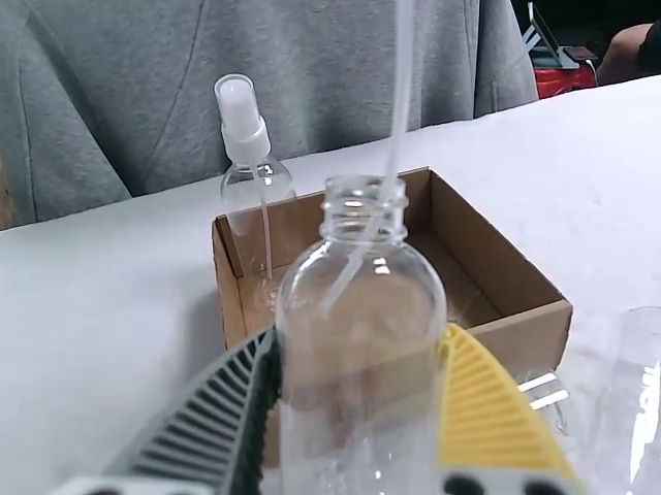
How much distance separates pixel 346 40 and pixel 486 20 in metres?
0.136

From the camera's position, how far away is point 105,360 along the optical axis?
29.3cm

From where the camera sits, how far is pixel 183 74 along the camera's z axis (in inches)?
16.35

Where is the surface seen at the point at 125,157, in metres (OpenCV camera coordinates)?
(-0.202, -0.094, 0.456)

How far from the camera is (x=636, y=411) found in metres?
0.243

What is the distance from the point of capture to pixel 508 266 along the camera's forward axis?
0.272 meters

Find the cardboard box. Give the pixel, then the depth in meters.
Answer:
(513,276), 0.270 meters

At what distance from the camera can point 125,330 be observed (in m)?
0.314

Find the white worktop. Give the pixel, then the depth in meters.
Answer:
(104, 310), 0.335 meters

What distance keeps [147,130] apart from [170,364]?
0.823ft

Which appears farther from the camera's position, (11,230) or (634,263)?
(11,230)

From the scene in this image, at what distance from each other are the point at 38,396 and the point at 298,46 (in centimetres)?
35.6

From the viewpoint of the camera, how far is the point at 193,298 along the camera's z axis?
0.329 metres

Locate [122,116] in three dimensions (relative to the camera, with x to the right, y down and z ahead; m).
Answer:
(-0.191, -0.125, 0.426)

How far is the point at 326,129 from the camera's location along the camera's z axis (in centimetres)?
50.0

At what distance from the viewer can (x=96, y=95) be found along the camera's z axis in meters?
0.413

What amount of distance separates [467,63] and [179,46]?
0.275 m

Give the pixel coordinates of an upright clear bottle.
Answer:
[356, 294]

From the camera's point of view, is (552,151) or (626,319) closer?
(626,319)
